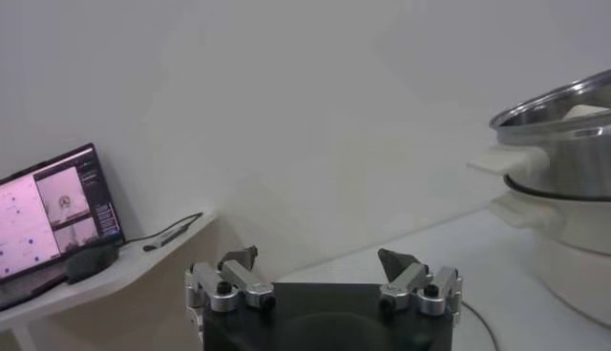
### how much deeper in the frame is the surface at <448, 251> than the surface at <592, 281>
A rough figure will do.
Roughly 273 millimeters

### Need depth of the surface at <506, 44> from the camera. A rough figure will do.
Roughly 616 millimeters

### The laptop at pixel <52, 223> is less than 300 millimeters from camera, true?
No

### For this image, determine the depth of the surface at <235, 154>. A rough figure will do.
Roughly 722 millimeters

